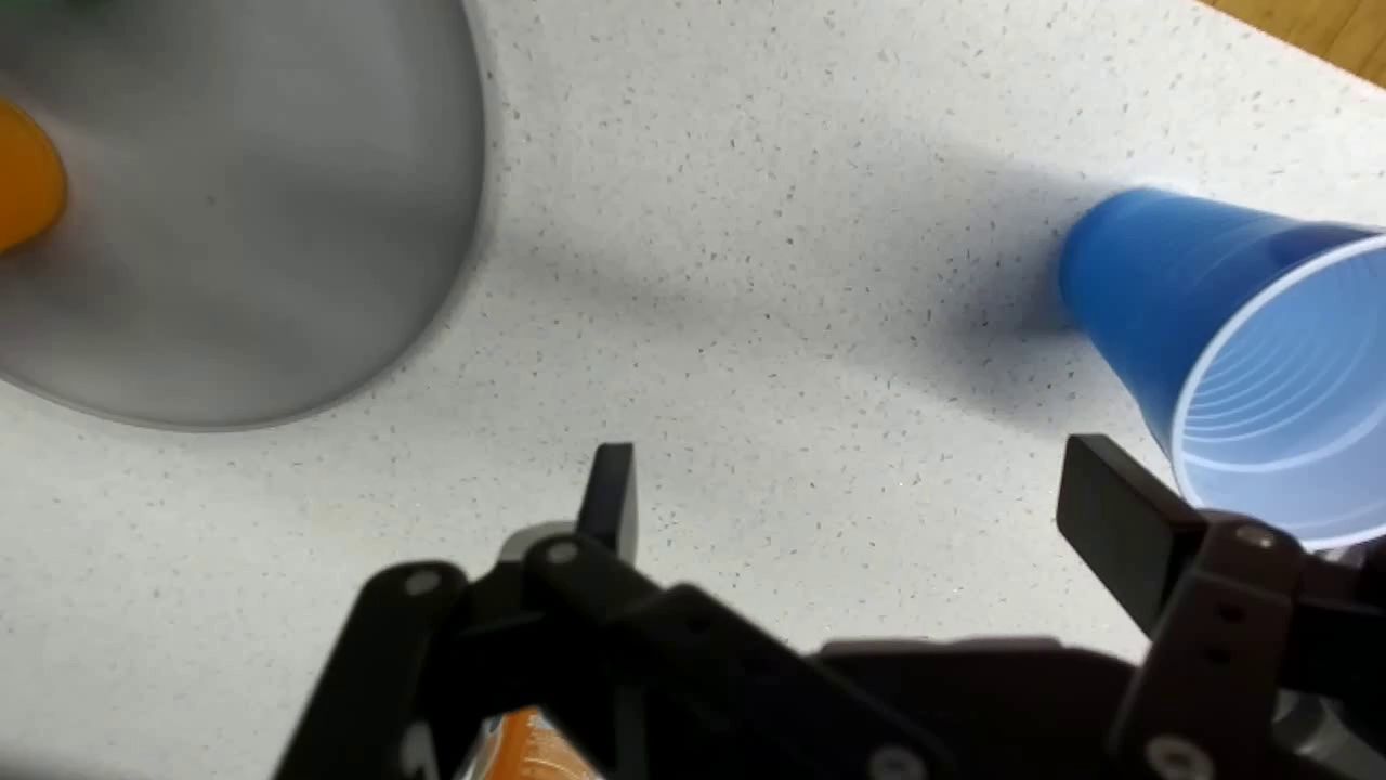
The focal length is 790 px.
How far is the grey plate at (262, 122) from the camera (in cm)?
30.5
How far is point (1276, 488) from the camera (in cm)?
24.1
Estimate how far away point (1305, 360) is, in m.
0.256
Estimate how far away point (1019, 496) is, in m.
0.357
